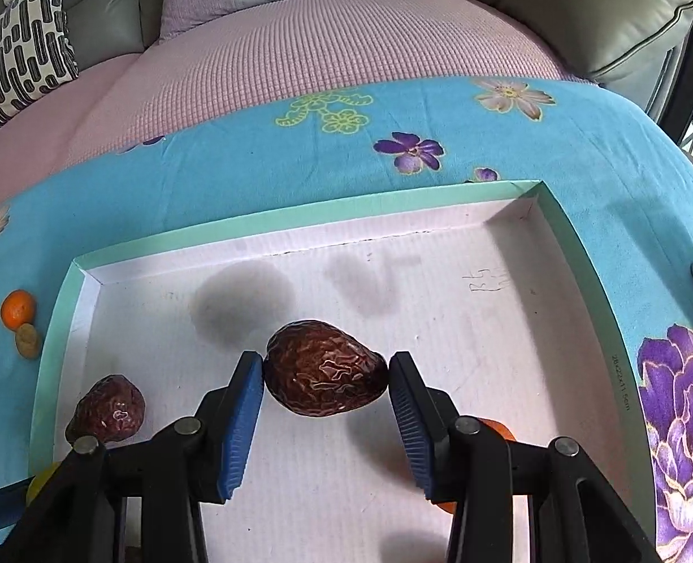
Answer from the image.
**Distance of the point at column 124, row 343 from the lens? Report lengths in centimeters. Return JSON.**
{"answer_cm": 17.2}

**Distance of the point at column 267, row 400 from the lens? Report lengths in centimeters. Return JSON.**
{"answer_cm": 15.1}

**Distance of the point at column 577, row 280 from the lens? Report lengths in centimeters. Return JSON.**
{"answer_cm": 14.8}

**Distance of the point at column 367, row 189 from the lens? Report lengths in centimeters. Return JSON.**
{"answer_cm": 21.3}

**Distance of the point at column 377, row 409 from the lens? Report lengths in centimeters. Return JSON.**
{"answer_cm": 14.5}

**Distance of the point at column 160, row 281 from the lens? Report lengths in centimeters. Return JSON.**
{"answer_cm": 19.1}

